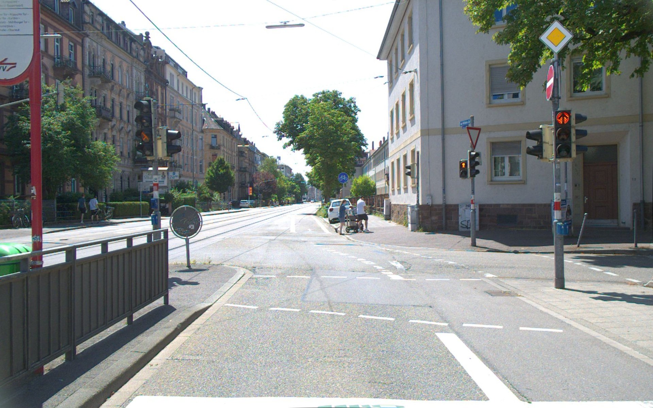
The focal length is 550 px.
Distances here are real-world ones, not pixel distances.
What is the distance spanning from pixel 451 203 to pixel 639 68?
8.52 meters

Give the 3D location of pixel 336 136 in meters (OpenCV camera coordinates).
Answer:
(0.47, -5.89, 52.86)

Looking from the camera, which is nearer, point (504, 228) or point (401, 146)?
point (504, 228)

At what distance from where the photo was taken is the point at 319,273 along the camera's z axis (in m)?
11.6

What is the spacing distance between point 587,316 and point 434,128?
16.3 metres

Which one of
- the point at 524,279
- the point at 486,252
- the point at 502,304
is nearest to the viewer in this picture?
the point at 502,304

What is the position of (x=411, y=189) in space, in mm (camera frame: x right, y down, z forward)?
(3795, -519, 26093)

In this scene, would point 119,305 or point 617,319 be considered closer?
point 119,305

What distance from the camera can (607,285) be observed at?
990cm

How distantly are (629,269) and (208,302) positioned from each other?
8851 millimetres

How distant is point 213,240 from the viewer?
67.6ft

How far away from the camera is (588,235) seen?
18688mm

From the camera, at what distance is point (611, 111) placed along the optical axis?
2052cm

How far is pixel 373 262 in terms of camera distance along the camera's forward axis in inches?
531

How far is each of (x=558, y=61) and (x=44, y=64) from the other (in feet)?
27.5

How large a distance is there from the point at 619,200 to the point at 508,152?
14.5 feet

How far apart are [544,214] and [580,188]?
5.50ft

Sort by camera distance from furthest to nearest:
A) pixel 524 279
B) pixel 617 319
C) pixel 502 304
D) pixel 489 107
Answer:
pixel 489 107 > pixel 524 279 > pixel 502 304 > pixel 617 319

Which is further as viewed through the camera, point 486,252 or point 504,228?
point 504,228

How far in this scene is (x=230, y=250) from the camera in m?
16.5

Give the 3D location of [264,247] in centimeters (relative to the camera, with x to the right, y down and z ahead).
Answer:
(-222, 144, 1795)

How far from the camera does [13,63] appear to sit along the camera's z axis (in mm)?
4377

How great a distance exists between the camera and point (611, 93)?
20.5 metres
